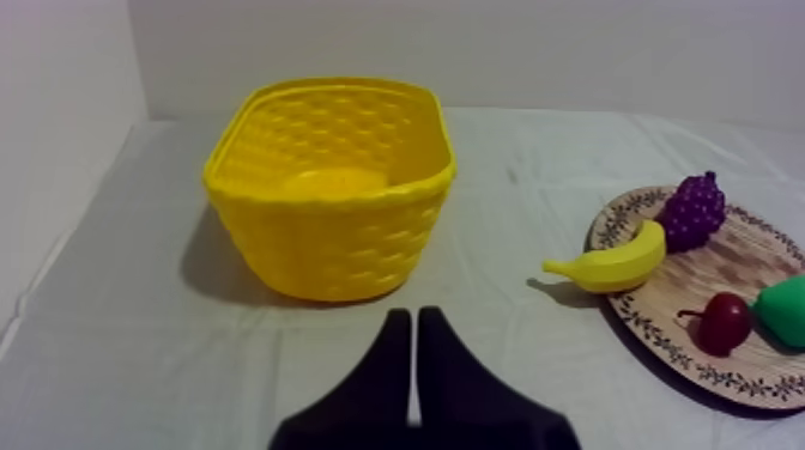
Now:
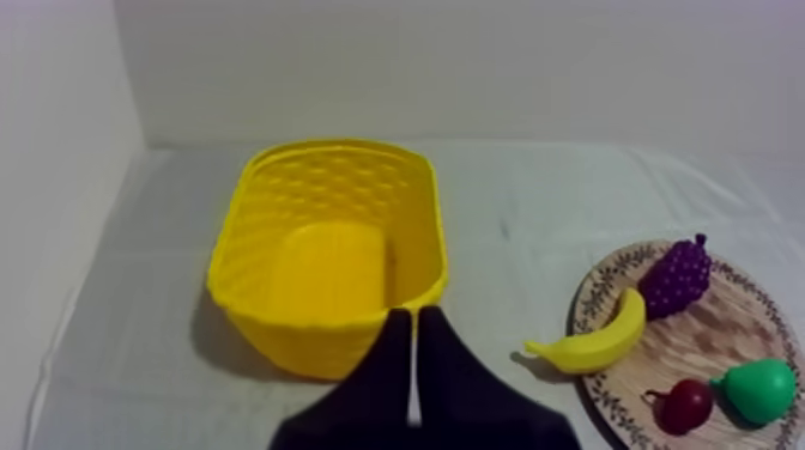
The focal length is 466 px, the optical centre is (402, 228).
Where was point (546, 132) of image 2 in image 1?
[546, 100]
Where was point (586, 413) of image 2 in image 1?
[616, 335]
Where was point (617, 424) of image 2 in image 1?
[653, 343]
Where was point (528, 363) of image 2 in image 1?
[547, 288]
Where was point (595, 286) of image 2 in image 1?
[610, 221]
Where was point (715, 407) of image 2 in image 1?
[752, 331]
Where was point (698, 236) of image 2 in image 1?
[708, 173]
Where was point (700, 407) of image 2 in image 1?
[740, 322]
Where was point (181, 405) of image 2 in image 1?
[162, 334]
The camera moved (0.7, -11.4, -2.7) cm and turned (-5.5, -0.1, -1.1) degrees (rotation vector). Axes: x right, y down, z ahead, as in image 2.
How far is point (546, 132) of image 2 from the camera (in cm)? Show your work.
In image 1: (546, 100)
Lens distortion: too large to triangulate
Estimated depth: about 70.4 cm
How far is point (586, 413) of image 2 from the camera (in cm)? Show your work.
In image 1: (616, 335)
Lens distortion: too large to triangulate
Estimated depth: about 38.7 cm
